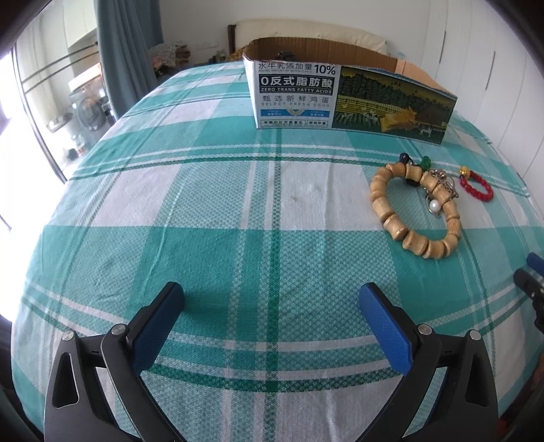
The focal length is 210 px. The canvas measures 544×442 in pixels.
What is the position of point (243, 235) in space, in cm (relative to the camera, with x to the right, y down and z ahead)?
(-1.7, 0.6, 13.4)

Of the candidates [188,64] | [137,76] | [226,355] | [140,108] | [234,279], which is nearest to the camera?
[226,355]

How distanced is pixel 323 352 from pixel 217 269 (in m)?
0.076

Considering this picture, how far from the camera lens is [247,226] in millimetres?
138

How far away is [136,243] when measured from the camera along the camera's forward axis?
130 millimetres

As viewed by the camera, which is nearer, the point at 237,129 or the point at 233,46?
the point at 237,129

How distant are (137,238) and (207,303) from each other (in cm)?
7.5

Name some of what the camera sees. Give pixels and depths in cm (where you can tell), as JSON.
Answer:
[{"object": "wooden bead bracelet", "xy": [412, 211]}, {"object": "yellow bead", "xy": [464, 171]}, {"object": "teal checked bedspread", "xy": [221, 221], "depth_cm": 14.1}, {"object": "open printed cardboard box", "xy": [343, 99], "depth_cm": 18.5}]

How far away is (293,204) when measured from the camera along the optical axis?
150 mm

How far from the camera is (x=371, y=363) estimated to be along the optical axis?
0.277 feet

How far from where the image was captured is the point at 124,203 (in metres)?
0.155

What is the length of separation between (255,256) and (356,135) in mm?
186

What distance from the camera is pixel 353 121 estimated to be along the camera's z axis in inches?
8.17

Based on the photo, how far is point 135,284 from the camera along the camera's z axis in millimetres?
112

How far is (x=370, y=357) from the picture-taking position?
0.086 metres

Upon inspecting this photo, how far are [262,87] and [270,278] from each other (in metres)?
0.178

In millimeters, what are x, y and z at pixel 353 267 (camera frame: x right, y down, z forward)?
(51, 26, 119)
